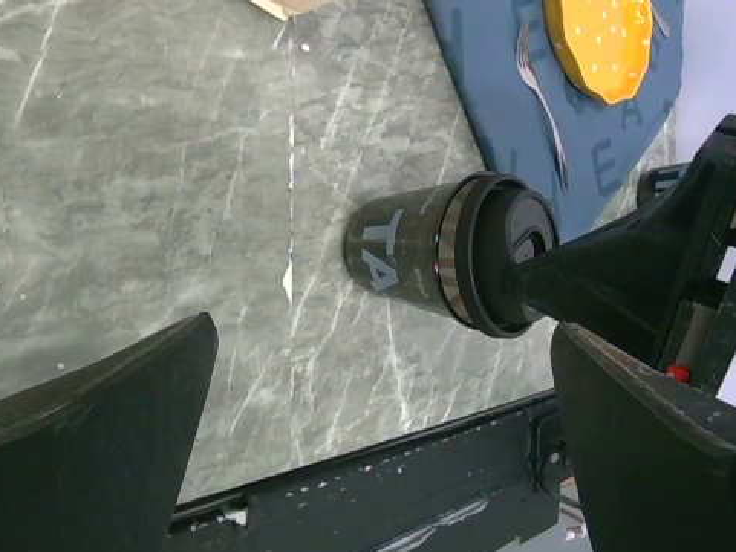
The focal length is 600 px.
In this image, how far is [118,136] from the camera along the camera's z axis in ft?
0.950

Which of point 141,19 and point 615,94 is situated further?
point 615,94

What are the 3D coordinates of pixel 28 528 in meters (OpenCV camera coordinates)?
(-0.044, 0.033, 0.081)

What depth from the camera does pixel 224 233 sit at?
33.0cm

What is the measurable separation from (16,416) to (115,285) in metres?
0.219

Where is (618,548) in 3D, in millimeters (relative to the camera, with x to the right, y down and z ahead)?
(43, 47, 100)

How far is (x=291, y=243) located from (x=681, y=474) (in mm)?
299

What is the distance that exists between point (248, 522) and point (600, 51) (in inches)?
20.59

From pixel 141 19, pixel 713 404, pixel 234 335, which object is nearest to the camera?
pixel 713 404

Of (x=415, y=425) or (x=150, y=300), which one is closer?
(x=150, y=300)

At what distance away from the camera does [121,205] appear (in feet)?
0.960

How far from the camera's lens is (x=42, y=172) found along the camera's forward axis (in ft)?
0.883

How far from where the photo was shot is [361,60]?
1.265 feet

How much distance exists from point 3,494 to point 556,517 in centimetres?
58.9

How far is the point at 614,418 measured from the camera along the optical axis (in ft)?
0.335

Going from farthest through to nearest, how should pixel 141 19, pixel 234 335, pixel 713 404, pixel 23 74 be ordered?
1. pixel 234 335
2. pixel 141 19
3. pixel 23 74
4. pixel 713 404

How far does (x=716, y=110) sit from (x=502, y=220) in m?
0.628

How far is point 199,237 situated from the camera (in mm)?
321

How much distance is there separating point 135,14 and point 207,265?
0.128 metres

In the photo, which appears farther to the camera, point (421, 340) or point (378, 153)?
point (421, 340)

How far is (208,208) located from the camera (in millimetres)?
323

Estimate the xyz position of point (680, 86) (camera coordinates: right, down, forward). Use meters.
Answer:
(0.425, -0.259, 0.781)

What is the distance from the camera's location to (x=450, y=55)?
17.03 inches
